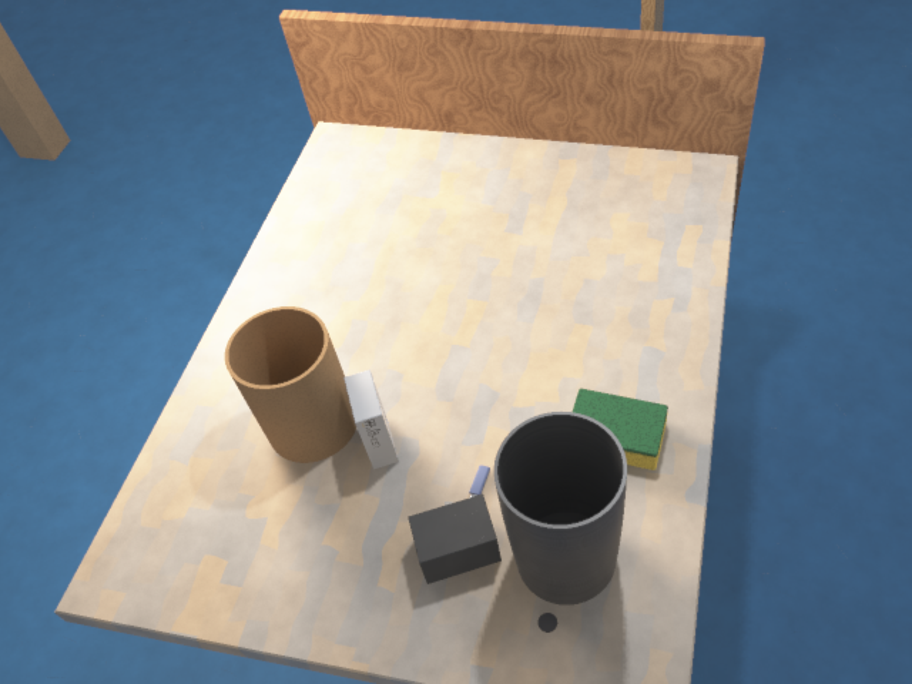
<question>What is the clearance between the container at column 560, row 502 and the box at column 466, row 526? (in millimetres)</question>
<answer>13 millimetres</answer>
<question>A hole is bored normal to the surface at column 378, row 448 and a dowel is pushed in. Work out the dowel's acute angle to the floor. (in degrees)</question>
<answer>0°</answer>
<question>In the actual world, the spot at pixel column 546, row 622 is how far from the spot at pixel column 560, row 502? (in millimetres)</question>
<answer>125 millimetres</answer>
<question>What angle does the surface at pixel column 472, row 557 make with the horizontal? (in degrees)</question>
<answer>90°</answer>
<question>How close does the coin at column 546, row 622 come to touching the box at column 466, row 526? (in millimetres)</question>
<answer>73 millimetres</answer>
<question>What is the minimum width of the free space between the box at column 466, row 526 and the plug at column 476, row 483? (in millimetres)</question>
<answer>21 millimetres</answer>
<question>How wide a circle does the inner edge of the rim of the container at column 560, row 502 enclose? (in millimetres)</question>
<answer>112 millimetres</answer>
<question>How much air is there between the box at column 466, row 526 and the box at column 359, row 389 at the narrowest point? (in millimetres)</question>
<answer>100 millimetres</answer>
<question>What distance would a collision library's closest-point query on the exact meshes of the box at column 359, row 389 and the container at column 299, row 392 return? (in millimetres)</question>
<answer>6 millimetres</answer>
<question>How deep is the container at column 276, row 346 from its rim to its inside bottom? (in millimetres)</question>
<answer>150 millimetres</answer>
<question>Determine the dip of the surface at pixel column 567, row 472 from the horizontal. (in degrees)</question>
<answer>88°</answer>
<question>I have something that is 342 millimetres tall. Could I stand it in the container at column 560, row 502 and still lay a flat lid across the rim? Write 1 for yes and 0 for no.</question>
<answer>0</answer>
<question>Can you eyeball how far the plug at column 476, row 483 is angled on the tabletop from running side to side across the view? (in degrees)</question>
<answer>70°</answer>
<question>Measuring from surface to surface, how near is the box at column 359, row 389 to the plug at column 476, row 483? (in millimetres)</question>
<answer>93 millimetres</answer>
